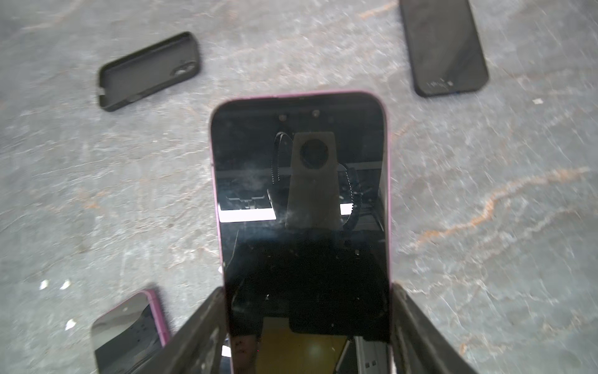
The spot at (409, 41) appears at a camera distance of 10 inches.
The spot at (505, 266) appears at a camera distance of 7 inches.
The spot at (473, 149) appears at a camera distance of 9 inches.
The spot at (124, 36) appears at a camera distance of 13 inches.
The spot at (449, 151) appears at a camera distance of 9 inches.
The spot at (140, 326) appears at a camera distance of 8 inches.
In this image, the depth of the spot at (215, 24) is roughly 12 inches.
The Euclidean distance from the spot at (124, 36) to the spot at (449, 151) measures 19 inches.
